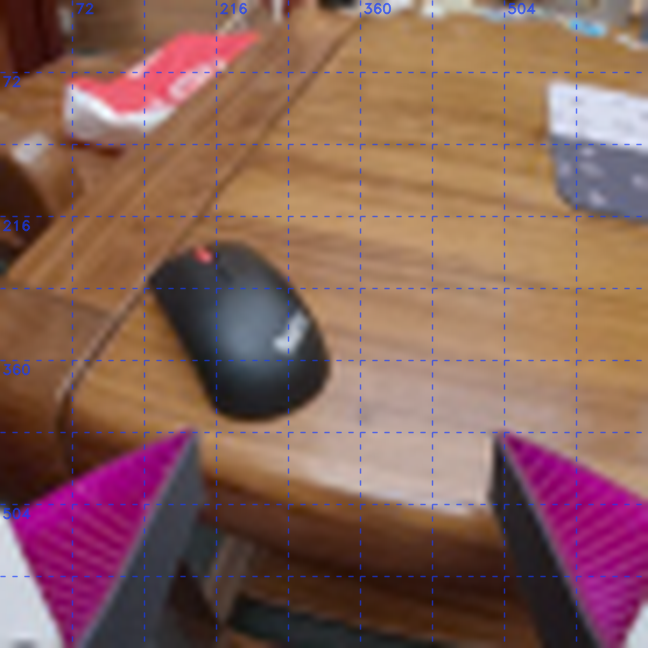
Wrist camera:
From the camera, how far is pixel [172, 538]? 0.133 metres
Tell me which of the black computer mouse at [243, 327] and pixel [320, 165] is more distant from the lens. Pixel [320, 165]
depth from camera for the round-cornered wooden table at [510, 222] 0.344 metres
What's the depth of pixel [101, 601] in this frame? 0.090 metres
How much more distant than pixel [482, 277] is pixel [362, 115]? 0.127 metres
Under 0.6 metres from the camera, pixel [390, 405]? Yep
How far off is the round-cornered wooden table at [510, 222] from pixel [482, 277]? 0.057 metres
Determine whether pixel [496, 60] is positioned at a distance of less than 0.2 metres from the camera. Nope
